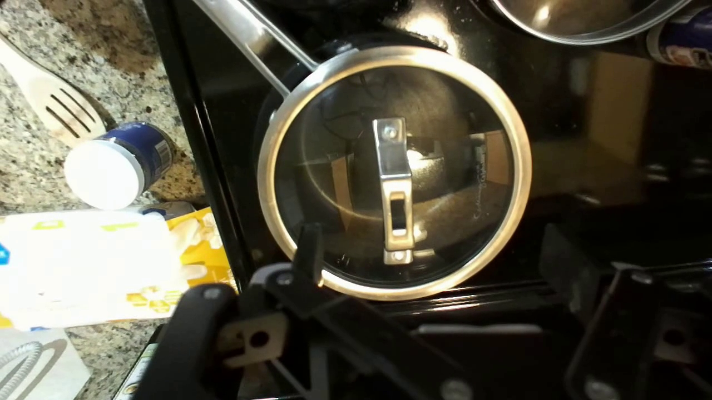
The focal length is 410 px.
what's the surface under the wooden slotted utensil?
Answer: it's on a speckled stone-look countertop.
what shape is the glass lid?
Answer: round, like a circle
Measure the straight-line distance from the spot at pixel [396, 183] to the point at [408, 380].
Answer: They're about 0.16 metres apart.
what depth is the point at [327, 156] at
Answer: Its depth is about 0.34 metres.
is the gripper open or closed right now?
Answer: it's open, with a wide gap between its black fingers.
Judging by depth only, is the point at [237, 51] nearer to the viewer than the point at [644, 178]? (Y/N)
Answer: Y.
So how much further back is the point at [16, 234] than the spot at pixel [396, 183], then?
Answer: About 0.20 metres further away.
